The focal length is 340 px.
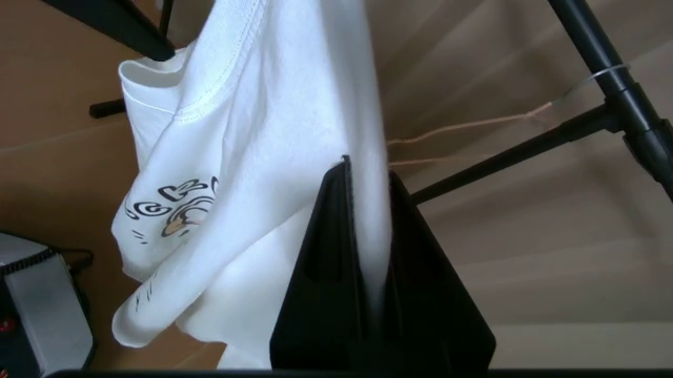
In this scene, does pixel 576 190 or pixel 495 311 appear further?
pixel 495 311

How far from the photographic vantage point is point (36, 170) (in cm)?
99.6

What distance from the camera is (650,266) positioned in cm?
52.7

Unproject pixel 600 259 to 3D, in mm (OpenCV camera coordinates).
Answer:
(463, 123, 582)

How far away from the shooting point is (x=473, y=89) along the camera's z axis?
2.017 ft

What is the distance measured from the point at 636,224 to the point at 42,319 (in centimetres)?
122.0

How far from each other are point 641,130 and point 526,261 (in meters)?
0.473

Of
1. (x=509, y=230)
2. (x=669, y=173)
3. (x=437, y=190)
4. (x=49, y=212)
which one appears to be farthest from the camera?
(x=49, y=212)

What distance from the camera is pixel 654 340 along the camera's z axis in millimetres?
564

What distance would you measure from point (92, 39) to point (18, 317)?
93.3 cm

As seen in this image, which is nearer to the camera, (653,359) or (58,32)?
(653,359)

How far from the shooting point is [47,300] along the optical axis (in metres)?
0.815

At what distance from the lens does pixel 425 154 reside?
77.3 cm

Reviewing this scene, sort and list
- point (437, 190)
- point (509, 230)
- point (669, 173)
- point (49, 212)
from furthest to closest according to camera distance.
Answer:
point (49, 212) > point (509, 230) > point (437, 190) > point (669, 173)

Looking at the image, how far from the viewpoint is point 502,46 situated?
54.3cm

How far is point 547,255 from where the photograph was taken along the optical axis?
65.5 cm

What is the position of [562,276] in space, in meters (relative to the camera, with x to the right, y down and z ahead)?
(0.440, 0.169, 0.650)

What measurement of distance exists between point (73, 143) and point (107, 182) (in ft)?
0.525

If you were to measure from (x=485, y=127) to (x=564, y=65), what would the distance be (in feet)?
0.536

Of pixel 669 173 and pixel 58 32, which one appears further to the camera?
pixel 58 32

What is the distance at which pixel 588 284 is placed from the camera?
2.020 feet

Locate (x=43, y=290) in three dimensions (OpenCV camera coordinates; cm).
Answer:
(-71.4, 24.8, 82.1)

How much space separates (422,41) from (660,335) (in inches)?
25.49
